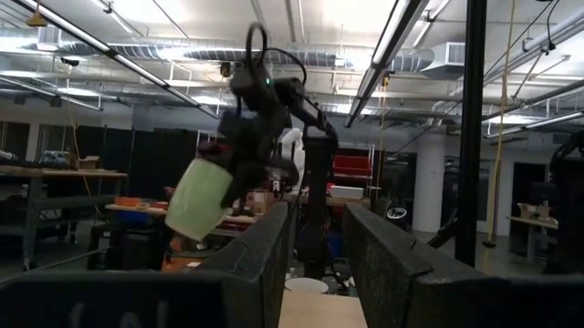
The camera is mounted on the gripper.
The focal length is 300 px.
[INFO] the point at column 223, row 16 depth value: 3.36 m
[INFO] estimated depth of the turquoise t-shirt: not found
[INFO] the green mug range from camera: 0.45 m
